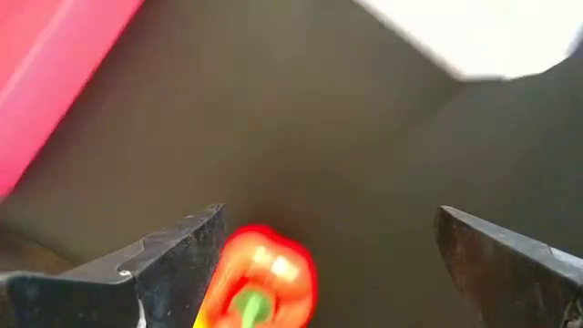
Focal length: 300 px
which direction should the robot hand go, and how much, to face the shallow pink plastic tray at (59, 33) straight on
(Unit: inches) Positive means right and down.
[-6.0, -2.8]
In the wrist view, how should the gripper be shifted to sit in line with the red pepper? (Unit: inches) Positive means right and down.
[-1.3, 3.9]
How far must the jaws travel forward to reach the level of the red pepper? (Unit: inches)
2.6
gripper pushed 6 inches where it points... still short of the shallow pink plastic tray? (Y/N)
N
